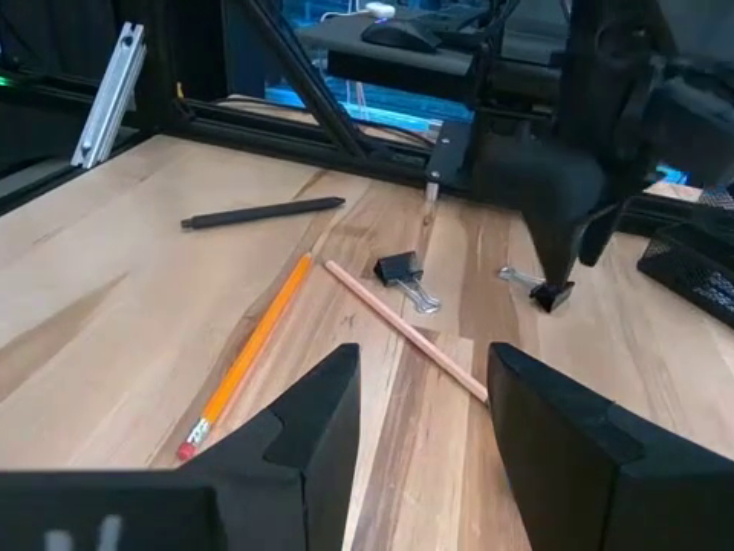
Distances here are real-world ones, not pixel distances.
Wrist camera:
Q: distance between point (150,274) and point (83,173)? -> about 6.9 inches
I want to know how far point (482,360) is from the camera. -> about 12.1 inches
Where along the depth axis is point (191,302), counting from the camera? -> about 12.7 inches
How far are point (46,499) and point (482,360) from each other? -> about 11.5 inches
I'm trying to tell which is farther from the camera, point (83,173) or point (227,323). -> point (83,173)
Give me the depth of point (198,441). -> about 9.2 inches
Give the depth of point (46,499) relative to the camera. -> about 1.4 inches
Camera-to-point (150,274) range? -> about 13.4 inches
